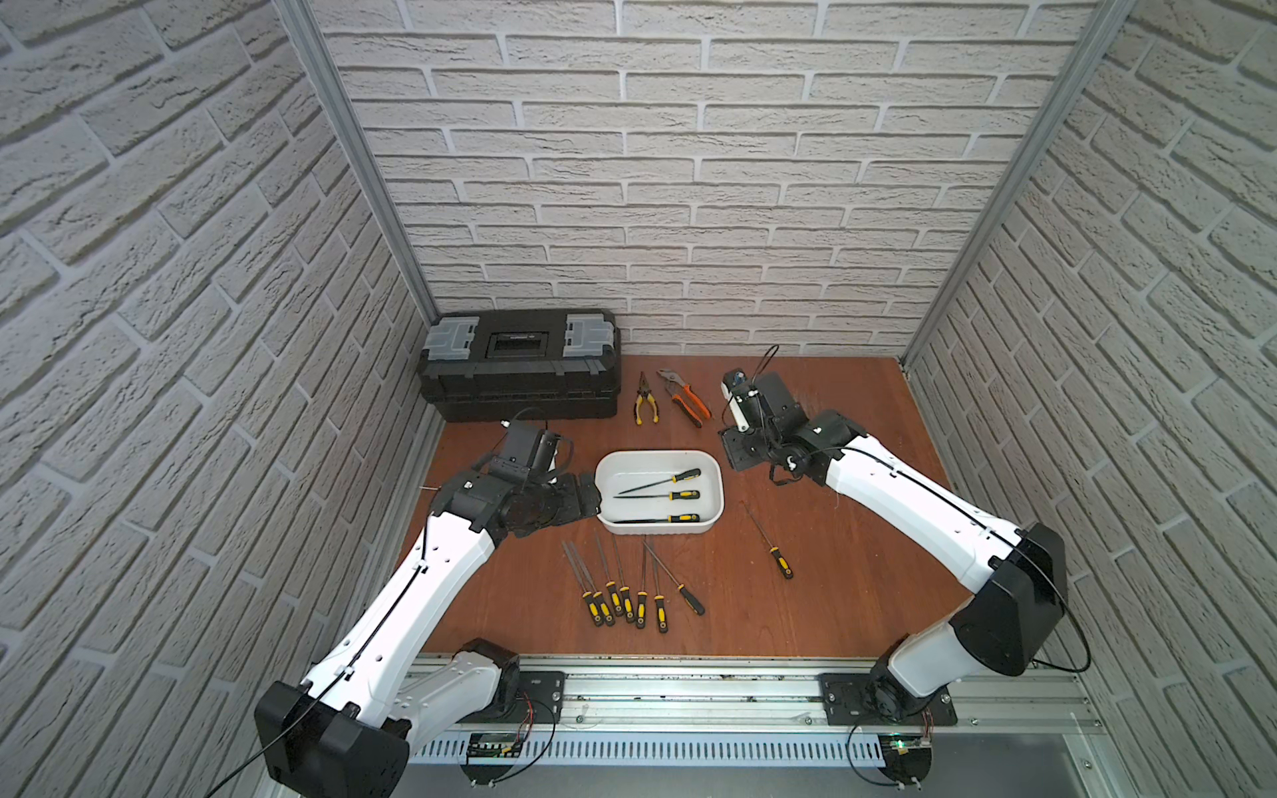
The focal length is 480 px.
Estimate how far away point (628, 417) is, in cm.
111.5
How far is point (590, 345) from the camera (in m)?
1.01
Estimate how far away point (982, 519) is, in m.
0.47
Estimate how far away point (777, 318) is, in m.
1.19
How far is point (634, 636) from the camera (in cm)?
81.7
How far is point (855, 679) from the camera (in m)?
0.77
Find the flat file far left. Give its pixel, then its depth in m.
(590, 599), 0.850 m
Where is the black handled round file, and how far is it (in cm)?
(696, 606), 83.9 cm
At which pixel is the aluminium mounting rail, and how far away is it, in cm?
(602, 697), 76.8 cm
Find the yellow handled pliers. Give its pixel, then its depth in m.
(643, 392), 1.144 m
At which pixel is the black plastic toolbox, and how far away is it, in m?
(564, 362), 0.979 m
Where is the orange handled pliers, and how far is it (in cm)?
(683, 395), 114.5 cm
